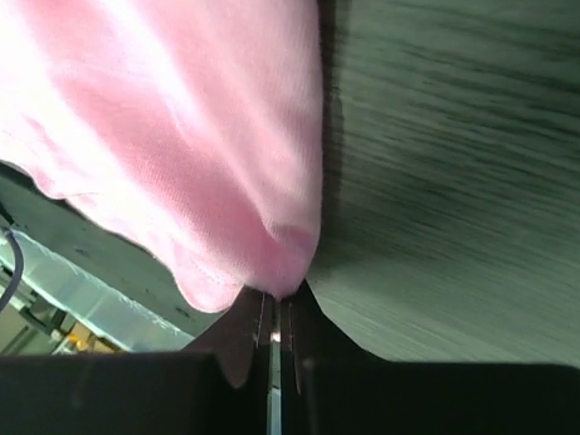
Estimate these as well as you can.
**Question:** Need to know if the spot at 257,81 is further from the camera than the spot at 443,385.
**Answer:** yes

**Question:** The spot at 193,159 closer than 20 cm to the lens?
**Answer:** yes

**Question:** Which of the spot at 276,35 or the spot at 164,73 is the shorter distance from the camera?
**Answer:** The spot at 276,35 is closest.

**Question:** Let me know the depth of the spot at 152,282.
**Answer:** Estimated at 29.4 cm.

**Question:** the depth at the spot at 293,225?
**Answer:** Roughly 11.4 cm from the viewpoint.

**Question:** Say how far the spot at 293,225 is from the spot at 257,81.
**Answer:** About 3.7 cm apart.

